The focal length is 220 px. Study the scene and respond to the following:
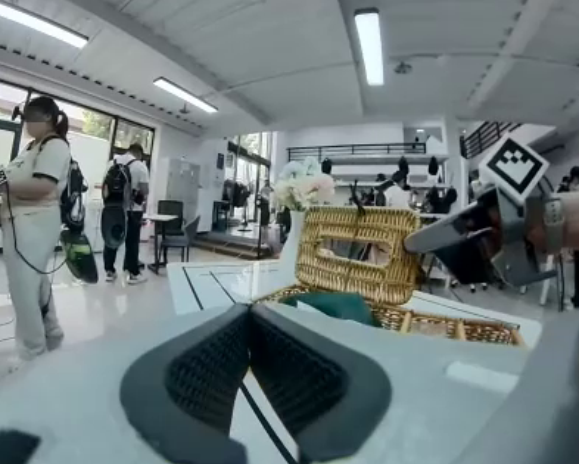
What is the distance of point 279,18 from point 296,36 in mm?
324

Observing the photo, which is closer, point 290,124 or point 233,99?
point 233,99

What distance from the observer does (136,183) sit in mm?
1920

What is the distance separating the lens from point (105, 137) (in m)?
2.98

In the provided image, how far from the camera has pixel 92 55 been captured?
1.64m

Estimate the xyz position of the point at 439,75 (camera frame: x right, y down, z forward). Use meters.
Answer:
(2.199, -2.037, 2.418)

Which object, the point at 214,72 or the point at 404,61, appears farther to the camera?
the point at 214,72

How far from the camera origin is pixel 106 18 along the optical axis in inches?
41.45

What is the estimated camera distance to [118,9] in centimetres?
110.1

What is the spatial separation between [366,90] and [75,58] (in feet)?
14.48

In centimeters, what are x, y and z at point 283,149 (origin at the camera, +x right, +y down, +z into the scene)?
(-10.7, -198.9, 514.2)

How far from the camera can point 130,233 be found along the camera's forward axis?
216.3 centimetres

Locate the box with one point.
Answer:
(441,321)

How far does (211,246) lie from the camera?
14.421ft

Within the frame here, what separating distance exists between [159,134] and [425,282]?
524.7 cm

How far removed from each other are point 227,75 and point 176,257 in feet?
9.98

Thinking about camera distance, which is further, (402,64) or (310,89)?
(310,89)

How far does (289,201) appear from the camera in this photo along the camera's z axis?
1.854 feet
